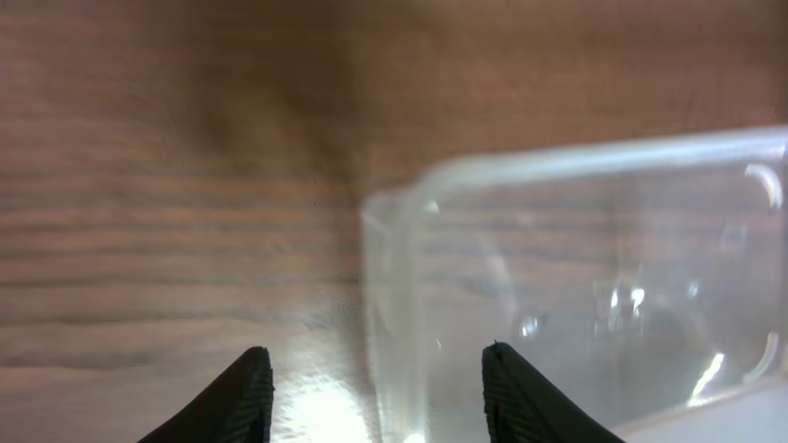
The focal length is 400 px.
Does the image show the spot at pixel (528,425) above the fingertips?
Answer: No.
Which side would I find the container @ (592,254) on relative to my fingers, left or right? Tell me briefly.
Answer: Right.
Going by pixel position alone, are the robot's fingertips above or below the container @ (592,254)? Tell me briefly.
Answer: In the picture, the robot's fingertips are below the container @ (592,254).
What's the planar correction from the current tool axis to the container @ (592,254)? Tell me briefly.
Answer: Move 0.116 m to the right and 0.048 m down.
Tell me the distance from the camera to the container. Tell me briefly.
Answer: It's about 0.235 m away.
